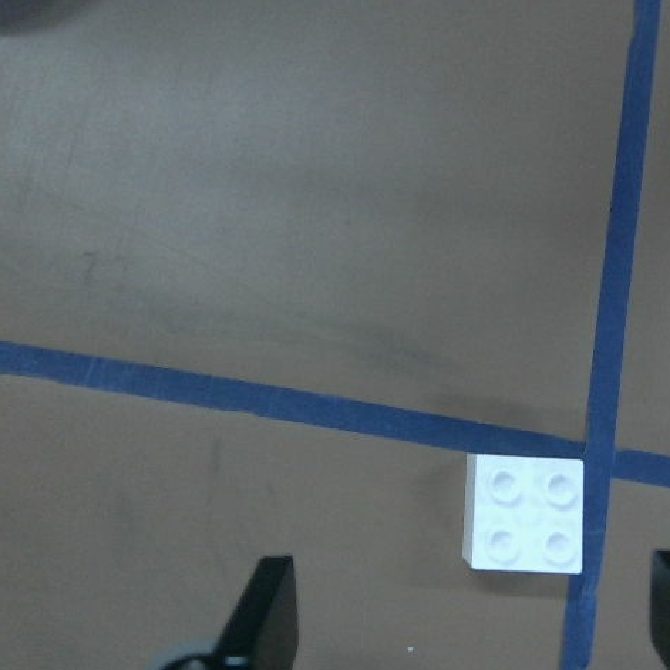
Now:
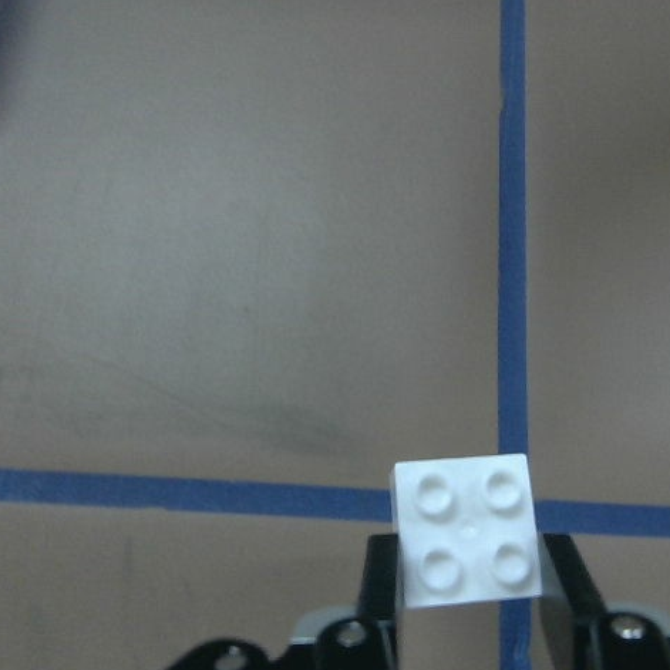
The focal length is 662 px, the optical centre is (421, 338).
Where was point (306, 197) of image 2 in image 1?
[416, 110]
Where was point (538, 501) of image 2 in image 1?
[622, 450]
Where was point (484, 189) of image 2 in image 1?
[601, 124]
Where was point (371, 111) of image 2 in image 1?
[492, 25]
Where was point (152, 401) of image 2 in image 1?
[247, 306]
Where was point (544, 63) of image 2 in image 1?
out of view
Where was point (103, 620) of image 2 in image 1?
[187, 515]
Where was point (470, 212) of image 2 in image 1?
[584, 147]
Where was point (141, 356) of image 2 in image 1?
[238, 258]
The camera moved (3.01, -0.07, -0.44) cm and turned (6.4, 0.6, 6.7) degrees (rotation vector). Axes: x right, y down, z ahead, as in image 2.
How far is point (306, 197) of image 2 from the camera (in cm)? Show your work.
Same point in image 1: (416, 110)
Lens distortion: small
With the camera's turn undone = (416, 110) rotated by (-6.4, -0.6, -6.7) degrees = (388, 192)
Parallax in x = 388 - 306 = 82 px
Pixels from centre = 388 - 421 = -33 px
Depth = (focal length * move right - pixels from centre * move ahead) / parallax = (662 * 3.01 - (-33) * (-0.44)) / 82 = (1992.62 - 14.52) / 82 = 1978.1 / 82 = 24.1 cm
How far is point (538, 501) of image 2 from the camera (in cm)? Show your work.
Same point in image 1: (622, 450)
Lens distortion: small
With the camera's turn undone = (622, 450) rotated by (-6.4, -0.6, -6.7) degrees = (635, 503)
Parallax in x = 635 - 538 = 97 px
Pixels from centre = 635 - 421 = 214 px
Depth = (focal length * move right - pixels from centre * move ahead) / parallax = (662 * 3.01 - 214 * (-0.44)) / 97 = (1992.62 - (-94.16)) / 97 = 2086.78 / 97 = 21.5 cm
